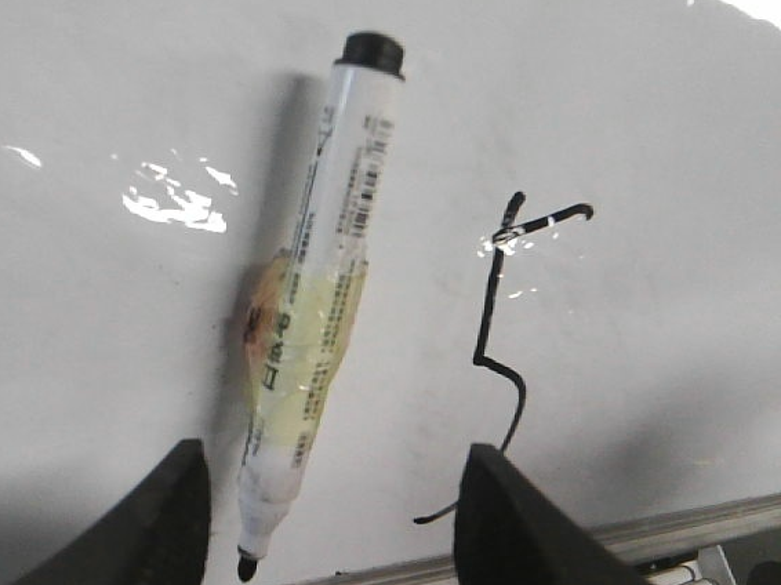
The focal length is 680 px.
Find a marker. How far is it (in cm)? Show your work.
Position in the image: (304, 306)
Edges: (240, 505), (391, 39)
Size in the image = √((391 - 240)² + (505 - 39)²) = 490 px
Real size ≈ 11.2 cm
Distance from the camera = focal length · real size / size in the image = 680 · 11.2 / 490 = 15.5 cm
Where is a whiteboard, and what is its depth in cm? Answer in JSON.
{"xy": [71, 316], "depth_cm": 14.7}
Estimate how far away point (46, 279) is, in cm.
14.2
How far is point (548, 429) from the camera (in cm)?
24.2
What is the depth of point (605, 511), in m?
0.279
